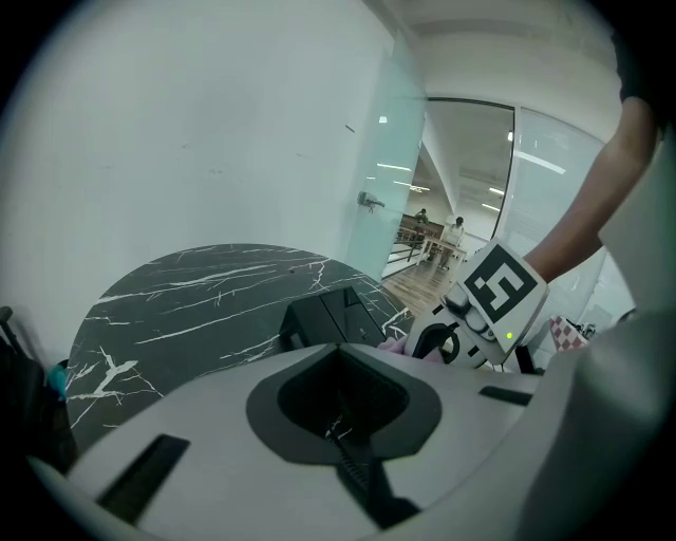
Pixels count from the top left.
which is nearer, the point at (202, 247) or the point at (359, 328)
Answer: The point at (359, 328), it seems.
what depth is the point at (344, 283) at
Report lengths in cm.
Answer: 50.4 centimetres from the camera.
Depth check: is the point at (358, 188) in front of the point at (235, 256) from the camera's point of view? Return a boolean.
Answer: false
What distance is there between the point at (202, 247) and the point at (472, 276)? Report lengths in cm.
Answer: About 74.1 centimetres, straight-line.
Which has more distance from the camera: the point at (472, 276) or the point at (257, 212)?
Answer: Farther: the point at (257, 212)
